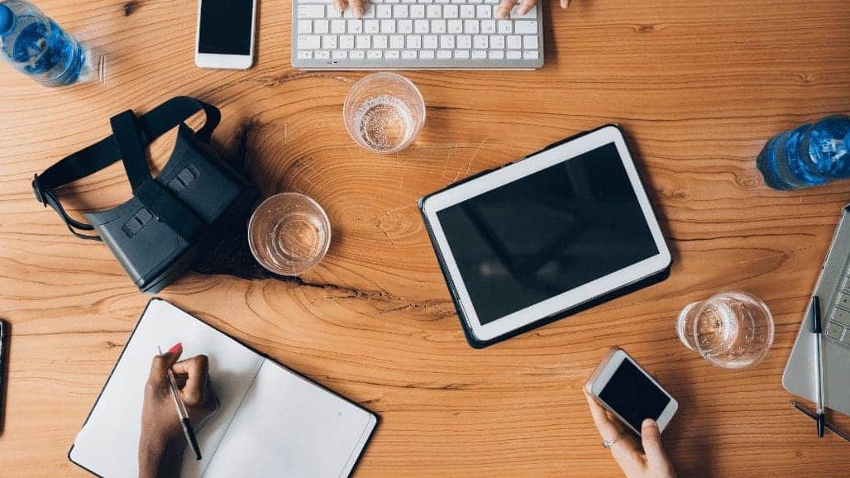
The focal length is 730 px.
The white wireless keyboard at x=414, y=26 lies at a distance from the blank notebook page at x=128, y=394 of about 20.7in.
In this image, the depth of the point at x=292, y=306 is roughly 32.4in.
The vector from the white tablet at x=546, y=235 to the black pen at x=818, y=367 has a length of 13.3in.
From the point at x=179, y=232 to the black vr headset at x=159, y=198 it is 1.6in.
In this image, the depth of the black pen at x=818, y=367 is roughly 31.7in.
